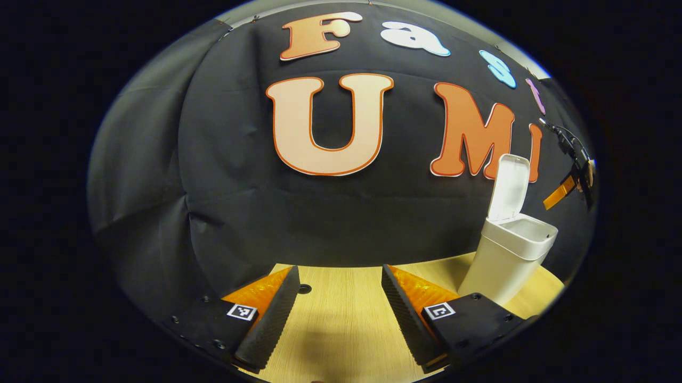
Range to the point at (299, 305)?
Approximately 43.9 cm.
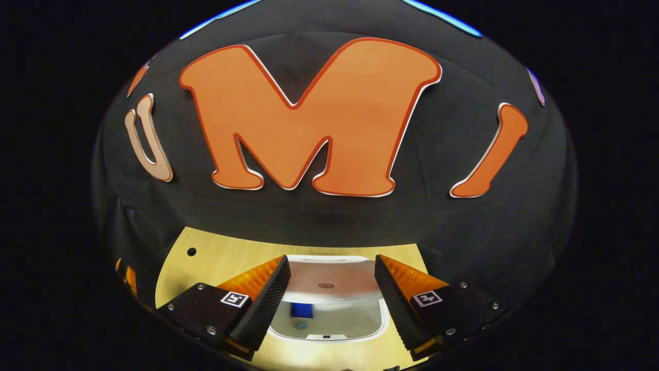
Range to the point at (282, 85)?
Approximately 15.2 cm.
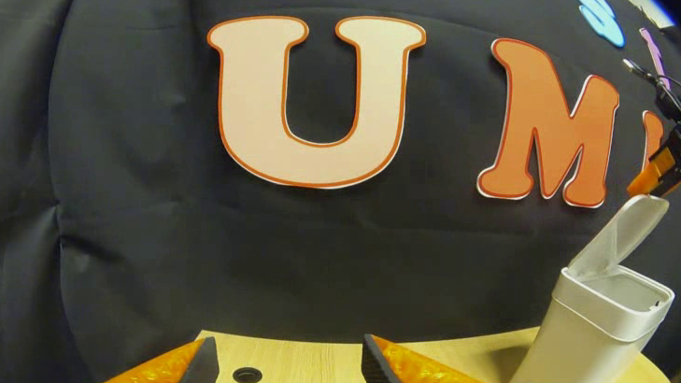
Range to the point at (468, 284)?
Approximately 56.7 cm.
